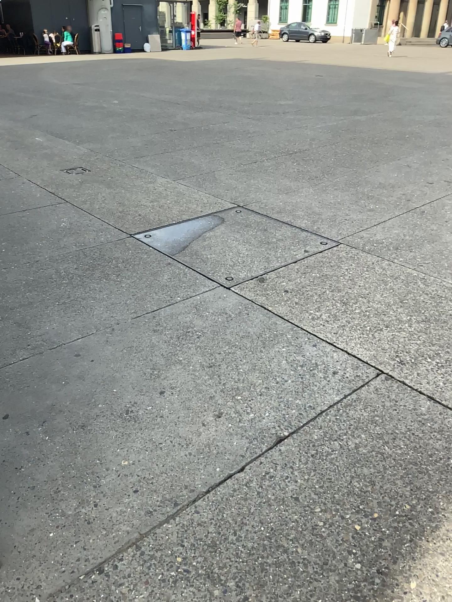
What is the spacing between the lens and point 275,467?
6.34 ft

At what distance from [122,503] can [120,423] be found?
0.42 m

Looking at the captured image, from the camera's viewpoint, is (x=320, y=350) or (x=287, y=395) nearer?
(x=287, y=395)

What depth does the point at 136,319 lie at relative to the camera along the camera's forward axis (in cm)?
289

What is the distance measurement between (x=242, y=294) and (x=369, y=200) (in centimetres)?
231

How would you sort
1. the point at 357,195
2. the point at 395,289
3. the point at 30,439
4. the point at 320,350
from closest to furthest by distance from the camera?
the point at 30,439
the point at 320,350
the point at 395,289
the point at 357,195

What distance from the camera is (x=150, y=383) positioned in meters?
2.39

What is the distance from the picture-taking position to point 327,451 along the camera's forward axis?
2012 mm

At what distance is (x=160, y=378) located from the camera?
2424 mm

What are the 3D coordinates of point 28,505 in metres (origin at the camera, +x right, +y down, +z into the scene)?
(-0.69, 0.74, 1.76)

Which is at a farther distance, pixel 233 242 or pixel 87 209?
pixel 87 209

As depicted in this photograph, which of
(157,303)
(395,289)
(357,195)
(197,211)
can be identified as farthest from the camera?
(357,195)

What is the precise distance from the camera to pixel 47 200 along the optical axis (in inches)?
188

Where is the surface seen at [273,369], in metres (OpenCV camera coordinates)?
(0.24, 0.37, 2.50)

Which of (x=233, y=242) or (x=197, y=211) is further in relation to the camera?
(x=197, y=211)

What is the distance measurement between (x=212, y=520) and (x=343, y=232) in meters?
2.96

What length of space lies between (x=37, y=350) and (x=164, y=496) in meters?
1.18

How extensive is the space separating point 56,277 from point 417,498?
8.32 ft

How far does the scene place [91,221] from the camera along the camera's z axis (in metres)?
4.31

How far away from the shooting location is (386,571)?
5.16 feet

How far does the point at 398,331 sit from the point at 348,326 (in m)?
0.28

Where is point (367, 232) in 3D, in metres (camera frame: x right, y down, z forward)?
(1.19, -0.51, 4.19)

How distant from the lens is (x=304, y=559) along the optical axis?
160 cm
